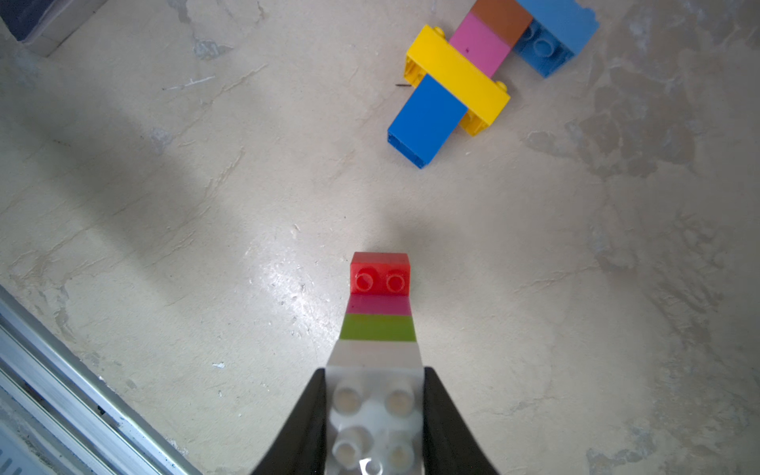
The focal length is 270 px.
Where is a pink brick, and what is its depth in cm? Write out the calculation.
Pixel: (476, 42)
Edges: (459, 26), (501, 63)
Span in pixels = √((501 - 459)² + (63 - 26)²) = 56 px
Real span ≈ 3.1 cm
Distance from the camera = focal length × real span / span in pixels = 270 × 3.1 / 56 = 14.9 cm
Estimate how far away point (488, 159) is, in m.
0.192
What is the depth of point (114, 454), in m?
0.231
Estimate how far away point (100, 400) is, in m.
0.226
